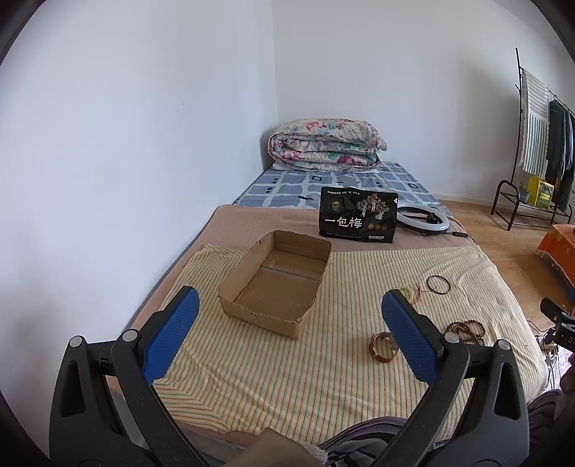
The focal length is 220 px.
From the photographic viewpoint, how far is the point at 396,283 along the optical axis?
471mm

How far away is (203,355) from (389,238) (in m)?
0.572

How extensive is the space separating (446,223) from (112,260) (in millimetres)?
990

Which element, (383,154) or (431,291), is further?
(383,154)

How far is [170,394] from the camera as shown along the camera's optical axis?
24.9 cm

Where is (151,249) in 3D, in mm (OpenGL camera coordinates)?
(-344, -57, -482)

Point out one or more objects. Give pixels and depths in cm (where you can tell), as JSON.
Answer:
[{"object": "dark bangle", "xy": [438, 285]}, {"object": "brown bead necklace", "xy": [465, 328]}, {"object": "reddish-brown bracelet", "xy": [383, 350]}, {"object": "empty cardboard box", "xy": [277, 280], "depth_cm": 49.9}]

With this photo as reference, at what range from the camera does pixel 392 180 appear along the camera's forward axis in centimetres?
122.2

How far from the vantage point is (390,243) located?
0.624 m

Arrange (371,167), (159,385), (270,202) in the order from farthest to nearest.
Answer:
(371,167)
(270,202)
(159,385)

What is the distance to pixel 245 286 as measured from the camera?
48.1 cm

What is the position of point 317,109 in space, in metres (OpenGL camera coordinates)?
(0.232, 0.943, -1.592)

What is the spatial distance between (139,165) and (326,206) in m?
0.516

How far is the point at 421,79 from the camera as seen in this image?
1.289 metres

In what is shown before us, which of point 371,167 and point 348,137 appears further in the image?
point 371,167

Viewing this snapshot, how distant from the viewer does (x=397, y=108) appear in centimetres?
146.6

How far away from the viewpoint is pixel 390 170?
1.429 meters

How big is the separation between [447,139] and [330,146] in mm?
1198
